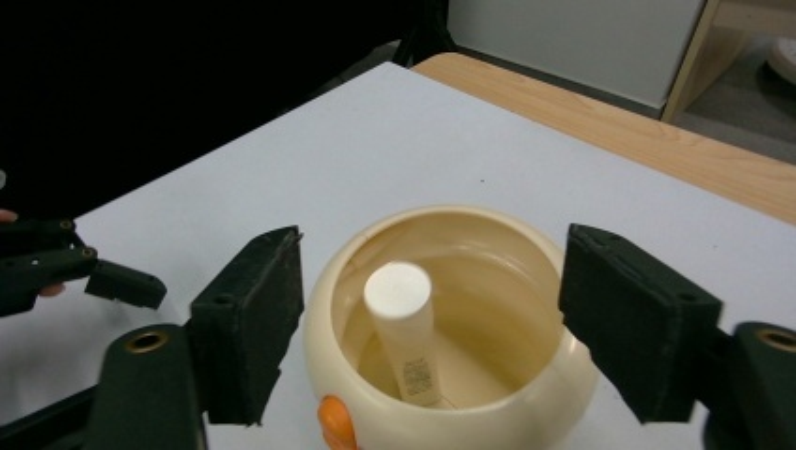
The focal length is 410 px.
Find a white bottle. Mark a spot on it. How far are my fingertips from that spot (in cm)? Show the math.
Where the fingertips would meet: pixel (429, 248), depth ≈ 11.2 cm
White bottle: pixel (398, 284), depth ≈ 15.1 cm
Forward = object depth - fingertip depth = 15.1 - 11.2 = 3.9 cm
Right of the fingertips ≈ -0.8 cm
Down from the fingertips ≈ 1.5 cm
Total distance = √(forward² + right² + down²) = √(3.9² + (-0.8)² + 1.5²) = 4.3 cm
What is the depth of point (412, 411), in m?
0.112
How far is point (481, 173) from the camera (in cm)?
32.7
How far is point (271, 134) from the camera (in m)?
0.403
